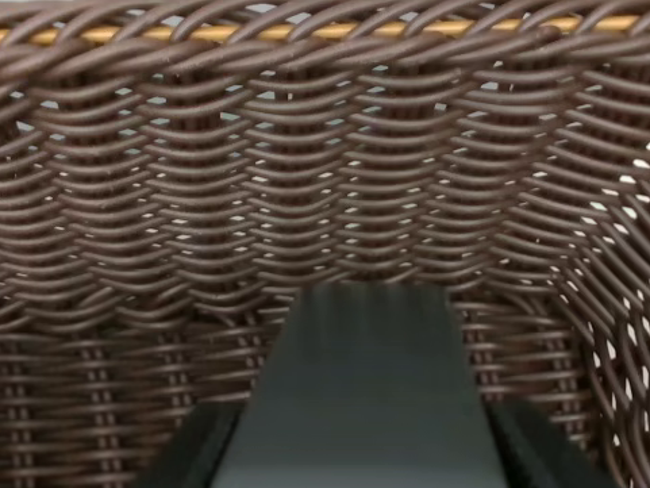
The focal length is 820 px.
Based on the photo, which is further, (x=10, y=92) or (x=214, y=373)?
(x=214, y=373)

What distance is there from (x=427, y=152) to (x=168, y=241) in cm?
6.8

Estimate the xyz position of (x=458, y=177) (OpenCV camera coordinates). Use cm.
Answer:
(3.0, -1.5, 18.6)

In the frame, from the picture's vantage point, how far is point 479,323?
0.23 metres

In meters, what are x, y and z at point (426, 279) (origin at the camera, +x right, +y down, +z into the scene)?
(0.028, 0.010, 0.223)

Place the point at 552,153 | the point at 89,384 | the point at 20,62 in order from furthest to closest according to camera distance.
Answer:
1. the point at 89,384
2. the point at 552,153
3. the point at 20,62

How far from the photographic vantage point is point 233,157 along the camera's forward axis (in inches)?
6.90

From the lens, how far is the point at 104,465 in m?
0.21

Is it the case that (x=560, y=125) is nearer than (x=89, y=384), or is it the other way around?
(x=560, y=125)

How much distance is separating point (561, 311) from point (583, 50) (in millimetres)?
89

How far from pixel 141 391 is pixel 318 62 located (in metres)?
0.11

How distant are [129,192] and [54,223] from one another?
0.02m

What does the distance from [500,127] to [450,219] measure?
0.111 ft

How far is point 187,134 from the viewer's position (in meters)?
0.17

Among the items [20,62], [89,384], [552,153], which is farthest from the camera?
[89,384]

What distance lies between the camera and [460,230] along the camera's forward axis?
204 millimetres

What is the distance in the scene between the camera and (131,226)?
0.20m

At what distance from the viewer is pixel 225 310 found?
22.5 cm

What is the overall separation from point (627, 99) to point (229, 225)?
0.09 meters

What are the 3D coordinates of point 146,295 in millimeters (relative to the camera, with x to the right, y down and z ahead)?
(-47, 14, 219)

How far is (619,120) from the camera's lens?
0.17 m

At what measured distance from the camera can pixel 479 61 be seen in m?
0.15

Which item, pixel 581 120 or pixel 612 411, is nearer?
pixel 581 120
